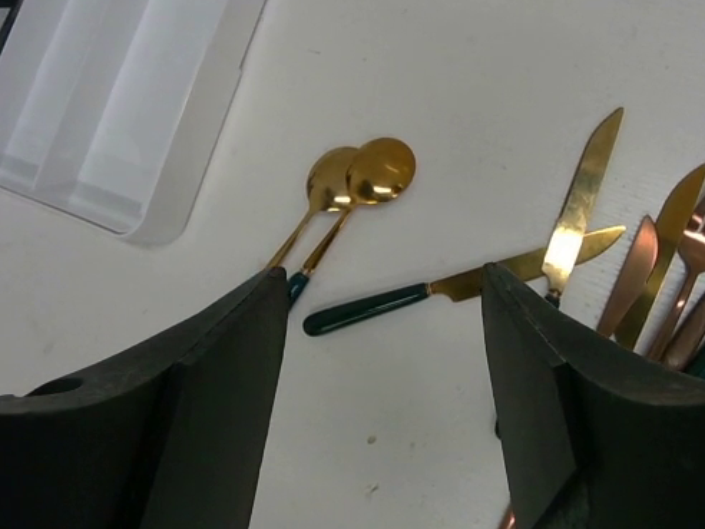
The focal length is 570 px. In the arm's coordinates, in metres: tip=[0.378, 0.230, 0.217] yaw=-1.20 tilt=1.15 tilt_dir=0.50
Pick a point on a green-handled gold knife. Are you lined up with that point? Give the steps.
Green-handled gold knife: pixel (430, 290)
Spot straight below the gripper: (485, 317)
Offset right in the image ~ -0.031 m
Offset up in the image ~ 0.016 m
Image right, in the arm's axes = (cos(yaw), sin(yaw)) = (cos(-1.20), sin(-1.20)) = (0.362, -0.932)
Image up, in the arm's axes = (-sin(yaw), cos(yaw)) = (0.932, 0.362)
Move = offset right * image right + offset up * image up = -0.031 * (0.362, -0.932) + 0.016 * (0.932, 0.362) = (0.004, 0.035) m
Goal = tip + move = (0.378, 0.230) + (0.004, 0.035) = (0.382, 0.265) m
Length of the move = sqrt(0.004**2 + 0.035**2) = 0.035 m
Lined up (within 0.02 m)? 0.035 >= 0.02, so no
